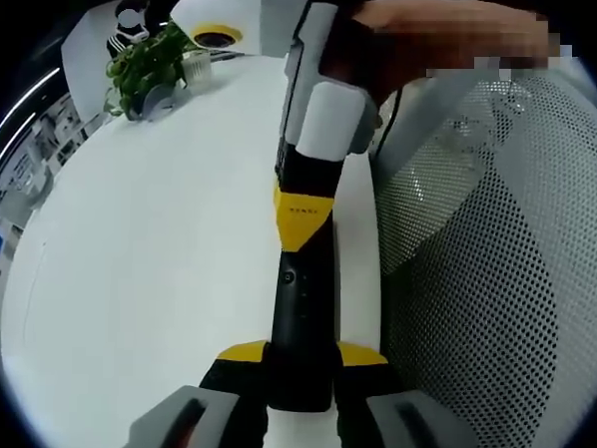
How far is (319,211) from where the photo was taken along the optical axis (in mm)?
103

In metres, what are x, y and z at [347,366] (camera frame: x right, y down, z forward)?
(0.022, 0.063, 0.076)

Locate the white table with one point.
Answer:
(153,259)

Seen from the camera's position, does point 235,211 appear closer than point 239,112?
Yes

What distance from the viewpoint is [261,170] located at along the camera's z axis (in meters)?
0.23

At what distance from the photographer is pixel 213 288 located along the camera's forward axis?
0.15 m

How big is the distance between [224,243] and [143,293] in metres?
0.09

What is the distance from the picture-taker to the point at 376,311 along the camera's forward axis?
0.434 ft

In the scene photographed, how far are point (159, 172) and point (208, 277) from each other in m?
0.20

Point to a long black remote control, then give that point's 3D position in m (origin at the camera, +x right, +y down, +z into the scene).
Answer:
[298, 310], at (0.000, 0.048, 0.111)

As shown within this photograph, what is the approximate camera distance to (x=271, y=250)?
0.544 ft

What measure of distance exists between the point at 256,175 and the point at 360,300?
0.16 metres

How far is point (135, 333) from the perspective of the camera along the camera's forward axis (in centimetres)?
12.0

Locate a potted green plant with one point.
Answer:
(148, 66)

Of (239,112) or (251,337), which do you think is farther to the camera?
(239,112)

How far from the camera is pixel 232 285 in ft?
0.49

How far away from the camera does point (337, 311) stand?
0.13m

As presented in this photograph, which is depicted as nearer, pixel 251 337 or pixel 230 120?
pixel 251 337

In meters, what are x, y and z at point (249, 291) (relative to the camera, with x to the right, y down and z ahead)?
(-0.036, 0.049, 0.146)

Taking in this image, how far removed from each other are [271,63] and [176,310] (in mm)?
895
